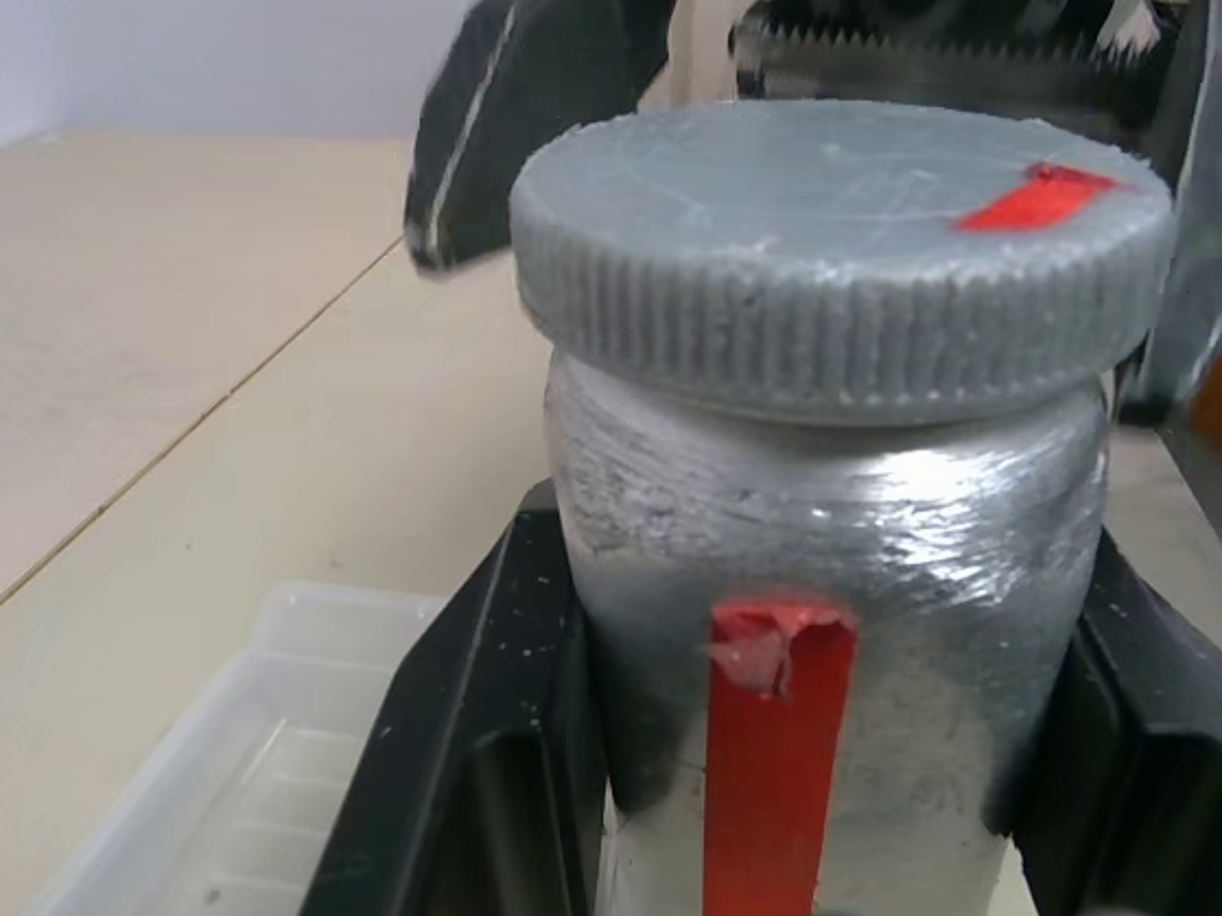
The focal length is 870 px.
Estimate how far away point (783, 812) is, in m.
0.065
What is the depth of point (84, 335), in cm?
40.9
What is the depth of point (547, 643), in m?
0.065
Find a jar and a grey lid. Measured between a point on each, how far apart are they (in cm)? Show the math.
Jar: pixel (921, 433), depth: about 5.4 cm
Grey lid: pixel (823, 213), depth: about 5.6 cm
Difference in the image plane: about 1.6 cm
Depth difference = 5.6 - 5.4 = 0.2 cm
Straight-line distance = sqrt(difference in the image plane^2 + depth difference^2) = sqrt(1.6^2 + 0.2^2) = 1.6 cm
